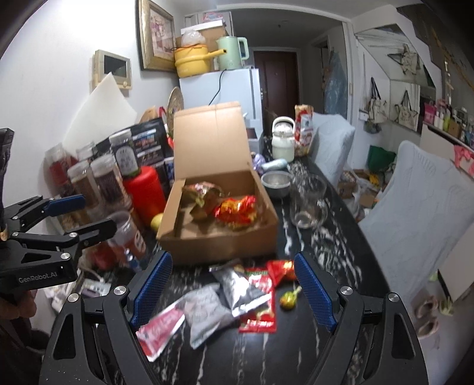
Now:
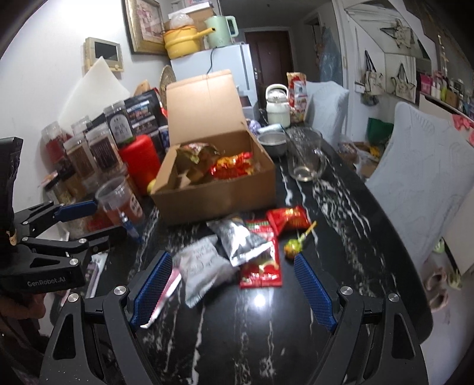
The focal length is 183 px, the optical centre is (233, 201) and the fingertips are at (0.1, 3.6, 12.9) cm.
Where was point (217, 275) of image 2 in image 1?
[219, 323]
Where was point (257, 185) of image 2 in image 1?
[259, 237]
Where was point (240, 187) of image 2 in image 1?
[243, 239]
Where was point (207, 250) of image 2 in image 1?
[211, 300]
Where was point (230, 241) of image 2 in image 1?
[232, 292]
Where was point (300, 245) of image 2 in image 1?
[295, 296]
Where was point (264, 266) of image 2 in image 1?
[261, 314]
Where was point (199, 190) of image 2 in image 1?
[204, 240]
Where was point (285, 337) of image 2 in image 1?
[275, 374]
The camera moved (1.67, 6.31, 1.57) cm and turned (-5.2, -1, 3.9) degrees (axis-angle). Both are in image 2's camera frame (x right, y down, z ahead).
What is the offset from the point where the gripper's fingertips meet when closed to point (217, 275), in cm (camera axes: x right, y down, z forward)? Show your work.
Same point in image 1: (219, 323)
Lens distortion: too large to triangulate
Depth ≈ 23.7 cm
Right of the camera ≈ -2.3 cm
Down from the camera ≈ 10.2 cm
Offset = (right, down, depth) - fingertips = (-2.3, 10.2, 23.7) - (0.1, 3.6, 12.9) = (-2.4, 6.6, 10.8) cm
Between the fingers? no
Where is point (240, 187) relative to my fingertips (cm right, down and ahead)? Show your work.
Same point in image 1: (243, 239)
Lens distortion: small
Corrected for the turn = (243, 239) rotated by (5.2, 1, -3.9) degrees = (248, 221)
Shift in y = 221 - 187 = 34 px
Pixels from centre = 221 - 201 = 20 px
Depth = (focal length × move down - pixels from centre × move ahead) / shift = (183 × 6.31 - 20 × 1.57) / 34 = (1154.73 - 31.4) / 34 = 1123.33 / 34 = 33.0 cm
Right of the camera ≈ 1.2 cm
Down from the camera ≈ -2.7 cm
Offset = (right, down, depth) - fingertips = (1.2, -2.7, 33.0) - (0.1, 3.6, 12.9) = (1.1, -6.3, 20.1) cm
Between the fingers? no
